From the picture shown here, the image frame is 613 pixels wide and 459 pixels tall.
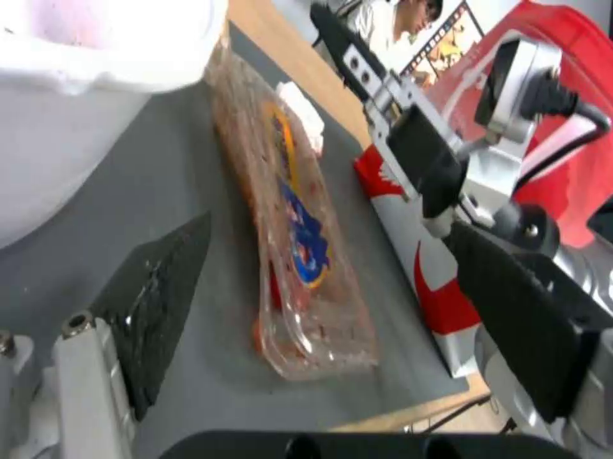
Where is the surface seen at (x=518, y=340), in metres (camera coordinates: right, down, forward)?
(0.061, 0.024, 0.090)

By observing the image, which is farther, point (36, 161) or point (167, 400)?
point (167, 400)

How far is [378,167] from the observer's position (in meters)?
0.464

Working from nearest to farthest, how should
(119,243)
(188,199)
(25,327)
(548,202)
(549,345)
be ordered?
1. (549,345)
2. (25,327)
3. (119,243)
4. (188,199)
5. (548,202)

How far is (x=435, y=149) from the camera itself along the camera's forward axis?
19.1cm

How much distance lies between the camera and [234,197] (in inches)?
9.17

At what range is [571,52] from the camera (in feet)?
0.927

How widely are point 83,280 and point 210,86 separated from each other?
17.0cm

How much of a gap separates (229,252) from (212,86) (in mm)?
120

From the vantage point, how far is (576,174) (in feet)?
0.947

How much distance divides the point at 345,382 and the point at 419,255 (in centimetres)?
22.3

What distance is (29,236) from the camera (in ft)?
0.413

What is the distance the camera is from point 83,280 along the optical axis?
134 millimetres

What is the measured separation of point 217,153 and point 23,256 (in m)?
0.140

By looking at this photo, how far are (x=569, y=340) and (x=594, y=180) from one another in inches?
11.70

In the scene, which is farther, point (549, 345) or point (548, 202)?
point (548, 202)

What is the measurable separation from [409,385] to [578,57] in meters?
0.269

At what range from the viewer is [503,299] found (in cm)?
9.6

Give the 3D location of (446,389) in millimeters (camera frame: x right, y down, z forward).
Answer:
(156, 134, 346)

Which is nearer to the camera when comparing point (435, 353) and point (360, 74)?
point (360, 74)

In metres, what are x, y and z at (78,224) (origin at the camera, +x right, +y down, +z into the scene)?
(-0.107, -0.002, 0.143)

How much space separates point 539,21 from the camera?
0.311 m

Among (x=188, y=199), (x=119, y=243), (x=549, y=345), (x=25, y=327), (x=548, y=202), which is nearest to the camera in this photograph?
(x=549, y=345)
